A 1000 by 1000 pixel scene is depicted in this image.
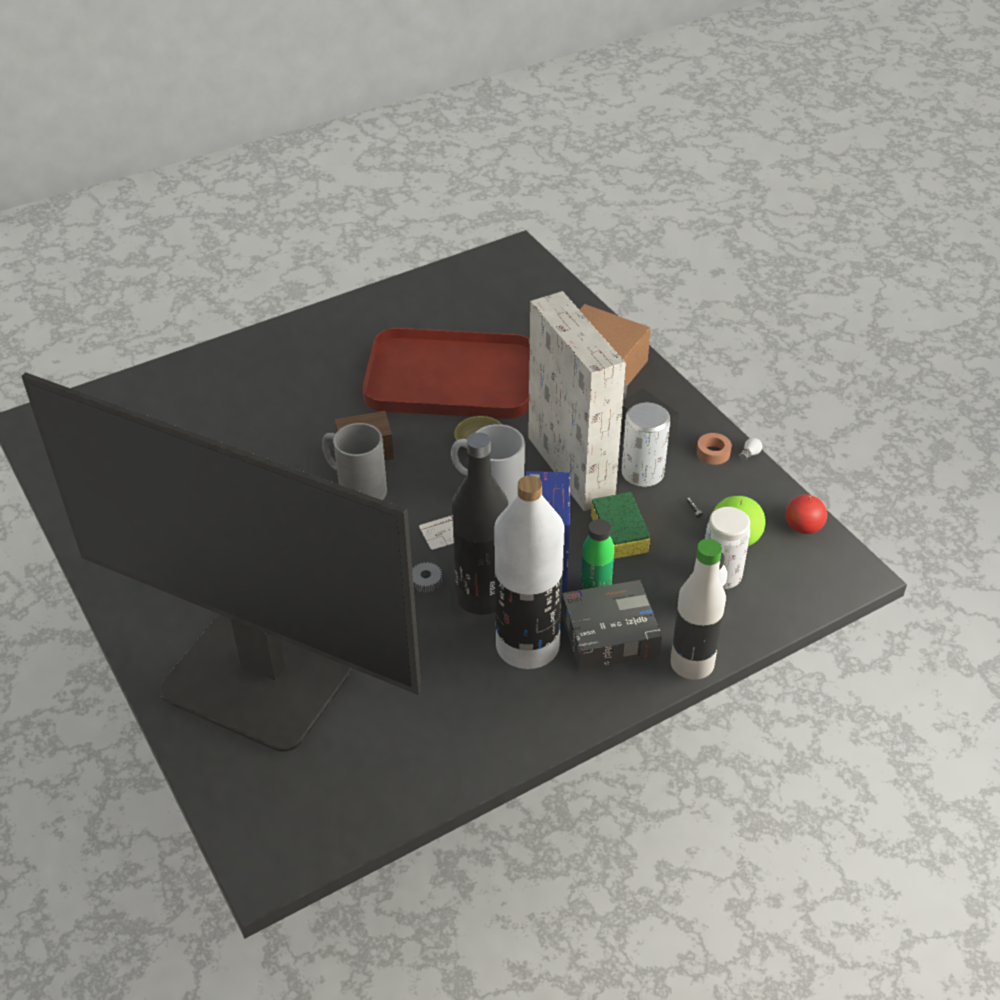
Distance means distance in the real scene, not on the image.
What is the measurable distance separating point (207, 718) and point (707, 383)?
183.9cm

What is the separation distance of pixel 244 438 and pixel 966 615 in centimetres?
152.5

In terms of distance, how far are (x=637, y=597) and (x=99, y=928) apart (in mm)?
1131

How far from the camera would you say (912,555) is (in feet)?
9.50

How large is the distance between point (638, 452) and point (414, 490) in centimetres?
35.0

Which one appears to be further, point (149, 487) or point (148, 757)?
point (148, 757)

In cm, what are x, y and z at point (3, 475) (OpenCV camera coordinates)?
(-112.7, -5.6, 308.6)

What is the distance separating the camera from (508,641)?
72.00 inches

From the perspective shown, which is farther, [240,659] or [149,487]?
[240,659]

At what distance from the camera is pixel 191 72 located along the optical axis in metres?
3.87

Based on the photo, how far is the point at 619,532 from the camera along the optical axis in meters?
1.99

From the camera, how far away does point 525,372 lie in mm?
2296

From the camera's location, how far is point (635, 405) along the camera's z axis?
6.741 ft

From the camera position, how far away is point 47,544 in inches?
115.52

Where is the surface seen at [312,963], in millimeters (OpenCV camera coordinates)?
(-312, 770, 2259)

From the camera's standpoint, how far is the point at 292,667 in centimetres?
184.8

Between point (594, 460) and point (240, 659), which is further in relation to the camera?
point (594, 460)
